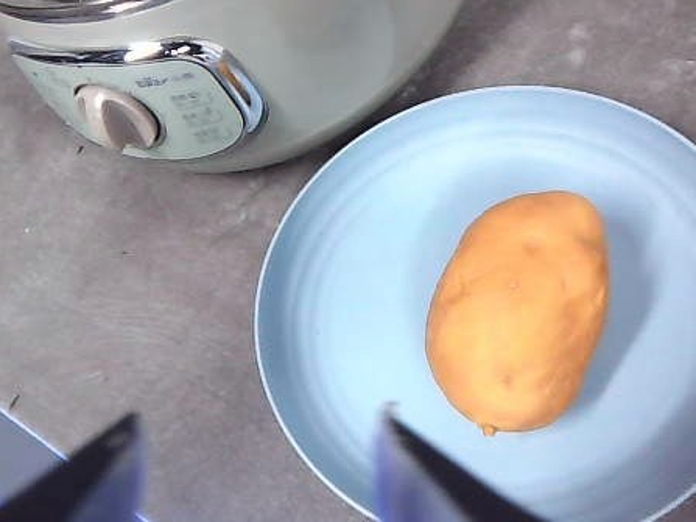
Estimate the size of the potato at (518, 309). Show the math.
True size ≈ 9.3 cm
Edges: (474, 423), (565, 191)
Apparent size = √((565 - 474)² + (423 - 191)²) = 249 px
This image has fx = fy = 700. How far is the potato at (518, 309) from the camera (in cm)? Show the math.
Distance = focal length × true size / apparent size = 700 × 9.3 / 249 = 26.1 cm
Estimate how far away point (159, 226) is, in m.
0.393
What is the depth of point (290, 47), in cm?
28.5
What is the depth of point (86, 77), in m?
0.297
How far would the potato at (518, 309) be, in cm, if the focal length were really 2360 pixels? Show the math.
Distance = focal length × true size / apparent size = 2360 × 9.3 / 249 = 88.1 cm
